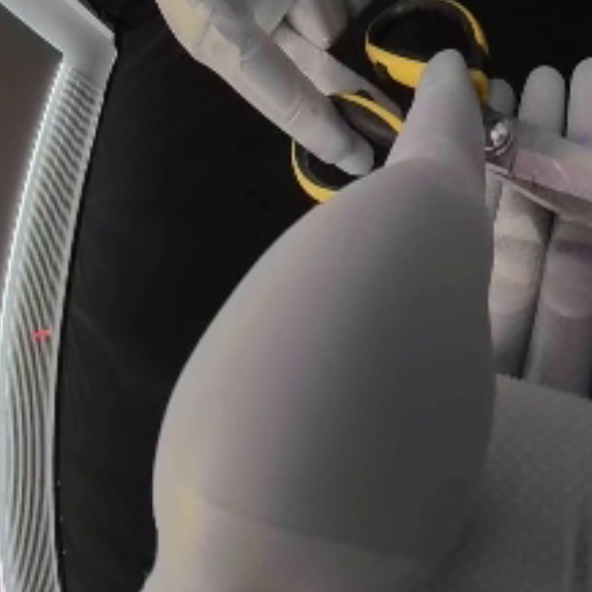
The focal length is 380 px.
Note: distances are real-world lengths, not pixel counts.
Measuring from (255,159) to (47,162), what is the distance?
94.4 cm

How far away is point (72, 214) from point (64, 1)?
693 millimetres

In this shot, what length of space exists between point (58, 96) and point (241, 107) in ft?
3.004

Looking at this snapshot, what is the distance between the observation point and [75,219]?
130.6 centimetres

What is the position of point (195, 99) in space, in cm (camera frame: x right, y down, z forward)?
(-31.3, -44.3, 101.8)

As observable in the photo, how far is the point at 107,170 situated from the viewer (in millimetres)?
1249

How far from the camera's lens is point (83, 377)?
1107mm

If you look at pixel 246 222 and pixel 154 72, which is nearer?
pixel 246 222

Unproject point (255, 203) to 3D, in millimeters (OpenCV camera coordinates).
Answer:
(-91, -159, 801)

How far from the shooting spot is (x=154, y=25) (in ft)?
4.290

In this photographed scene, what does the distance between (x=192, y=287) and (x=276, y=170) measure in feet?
0.988

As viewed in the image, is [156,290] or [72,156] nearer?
[156,290]

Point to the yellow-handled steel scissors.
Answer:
(538,154)

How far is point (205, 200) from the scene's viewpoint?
2.952ft

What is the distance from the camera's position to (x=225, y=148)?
2.934ft

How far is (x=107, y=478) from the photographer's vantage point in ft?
3.194

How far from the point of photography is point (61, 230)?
1.263 meters
